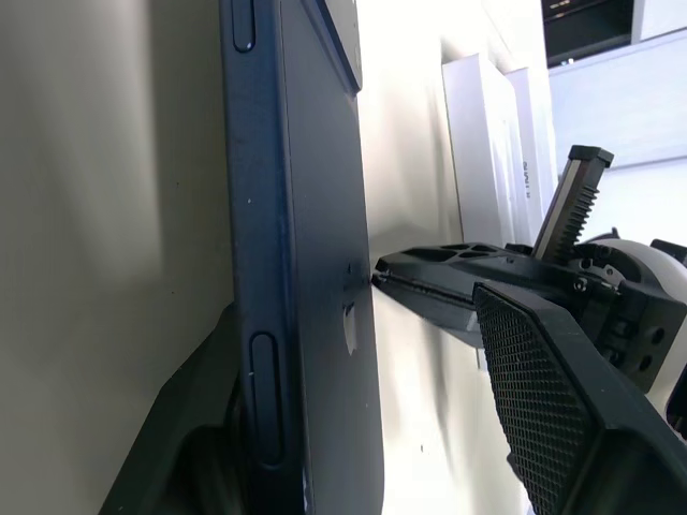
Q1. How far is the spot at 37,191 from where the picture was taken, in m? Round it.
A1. 0.07 m

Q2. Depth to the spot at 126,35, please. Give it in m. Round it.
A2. 0.08 m

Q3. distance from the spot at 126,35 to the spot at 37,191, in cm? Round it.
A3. 3 cm

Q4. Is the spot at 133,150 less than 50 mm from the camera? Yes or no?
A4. no

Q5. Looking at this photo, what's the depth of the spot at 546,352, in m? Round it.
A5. 0.07 m

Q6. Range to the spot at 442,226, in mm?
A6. 220 mm

